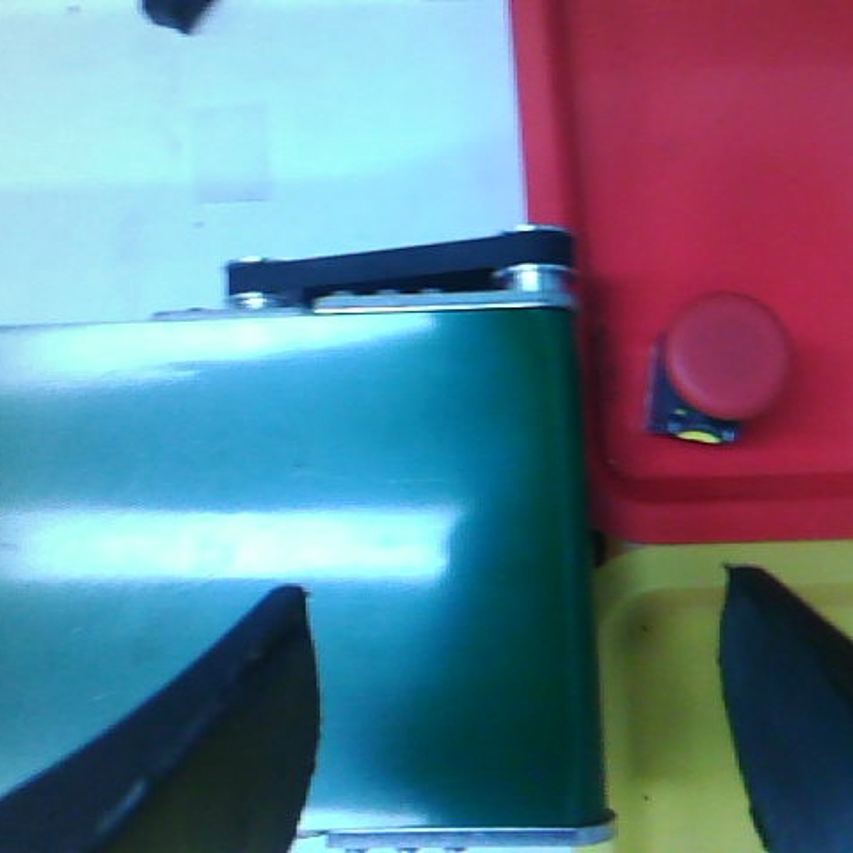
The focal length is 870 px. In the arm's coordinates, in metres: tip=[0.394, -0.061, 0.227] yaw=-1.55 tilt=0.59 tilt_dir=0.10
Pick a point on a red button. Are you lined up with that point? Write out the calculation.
Red button: pixel (724, 345)
Going straight down, the gripper lands at: (552, 626)
Offset right in the picture: about 0.057 m
Offset up in the picture: about 0.080 m
Picture right, in the arm's axes = (cos(yaw), sin(yaw)) = (cos(-1.55), sin(-1.55)) = (0.021, -1.000)
Picture up, in the arm's axes = (-sin(yaw), cos(yaw)) = (1.000, 0.021)
Move = offset right * picture right + offset up * picture up = 0.057 * (0.021, -1.000) + 0.080 * (1.000, 0.021) = (0.081, -0.055) m
Goal = tip + move = (0.394, -0.061) + (0.081, -0.055) = (0.475, -0.116) m
Length of the move = sqrt(0.081^2 + (-0.055)^2) = 0.098 m
Lined up (within 0.02 m)? 0.098 >= 0.02, so no
